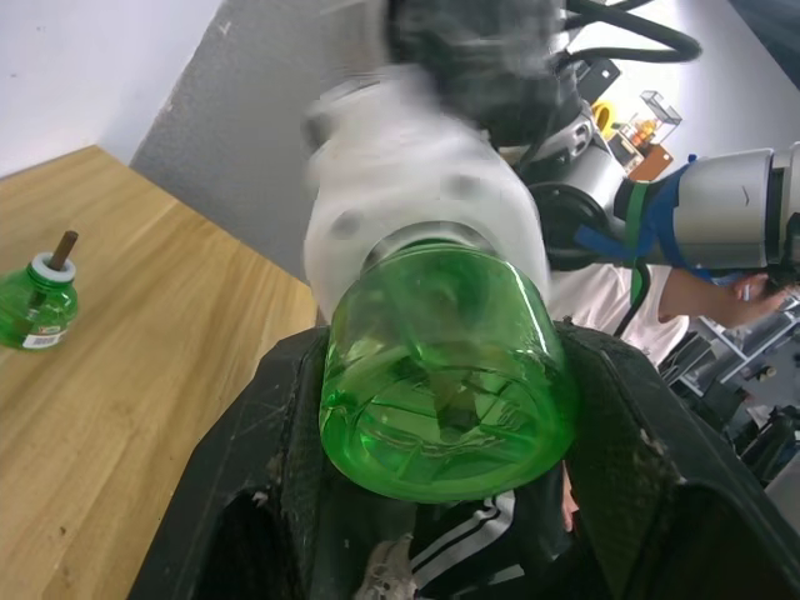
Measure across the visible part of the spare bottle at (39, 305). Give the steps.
Actual size ≈ 5.8 cm
Edge pixels: (39, 254), (39, 350)
Size in the image = 350 − 254 = 96 px
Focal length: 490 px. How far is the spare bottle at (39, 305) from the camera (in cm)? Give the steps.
Depth = focal length × actual size / size in the image = 490 × 5.8 / 96 = 29.6 cm
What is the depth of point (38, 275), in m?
0.276
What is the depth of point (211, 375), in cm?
37.7
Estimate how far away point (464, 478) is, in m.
0.086
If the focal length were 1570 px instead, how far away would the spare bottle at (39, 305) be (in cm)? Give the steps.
Depth = focal length × actual size / size in the image = 1570 × 5.8 / 96 = 94.9 cm
